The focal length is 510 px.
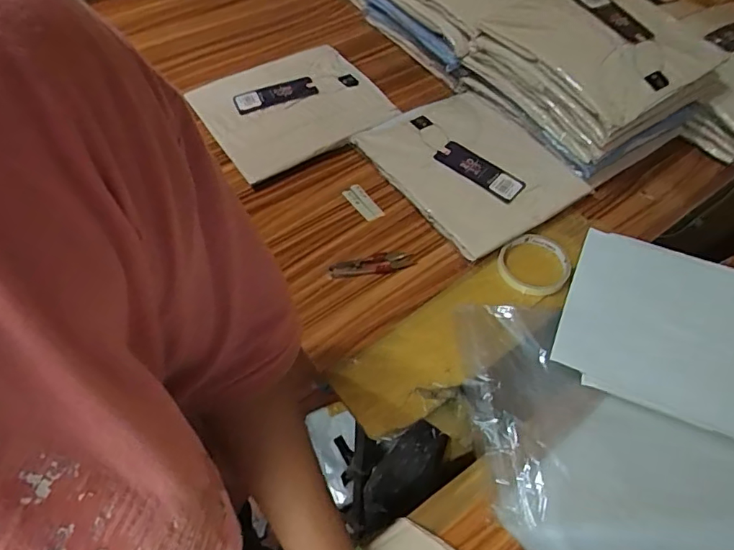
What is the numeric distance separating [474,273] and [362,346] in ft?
0.551

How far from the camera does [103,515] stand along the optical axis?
0.179 meters

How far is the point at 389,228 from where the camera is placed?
2.131ft

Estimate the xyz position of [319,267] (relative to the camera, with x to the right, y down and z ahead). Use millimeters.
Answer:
(-56, -9, 606)

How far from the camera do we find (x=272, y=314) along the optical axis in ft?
1.126

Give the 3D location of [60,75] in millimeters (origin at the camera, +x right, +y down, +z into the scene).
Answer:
(-83, -54, 139)

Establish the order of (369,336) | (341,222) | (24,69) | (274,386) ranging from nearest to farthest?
(24,69)
(274,386)
(369,336)
(341,222)

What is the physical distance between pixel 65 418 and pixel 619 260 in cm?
60.2

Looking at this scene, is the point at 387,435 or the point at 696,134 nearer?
the point at 387,435

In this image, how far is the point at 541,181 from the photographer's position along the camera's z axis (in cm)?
66.8

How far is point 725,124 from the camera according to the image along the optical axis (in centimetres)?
71.5

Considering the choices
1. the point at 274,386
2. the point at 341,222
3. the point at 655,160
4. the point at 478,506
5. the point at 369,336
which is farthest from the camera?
the point at 655,160

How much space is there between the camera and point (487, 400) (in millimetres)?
504

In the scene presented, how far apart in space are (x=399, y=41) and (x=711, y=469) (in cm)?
74.7

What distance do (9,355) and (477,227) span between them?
0.542m

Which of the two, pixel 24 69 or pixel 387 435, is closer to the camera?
pixel 24 69

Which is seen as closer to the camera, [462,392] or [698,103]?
[462,392]

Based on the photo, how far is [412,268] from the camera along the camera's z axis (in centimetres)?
61.0

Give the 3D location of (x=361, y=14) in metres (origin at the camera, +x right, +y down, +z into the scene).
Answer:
(-0.009, -0.469, 0.919)

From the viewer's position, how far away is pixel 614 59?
0.659m

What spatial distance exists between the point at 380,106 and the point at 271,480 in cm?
56.8

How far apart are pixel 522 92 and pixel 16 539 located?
2.377 ft

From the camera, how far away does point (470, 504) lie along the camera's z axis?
453 mm
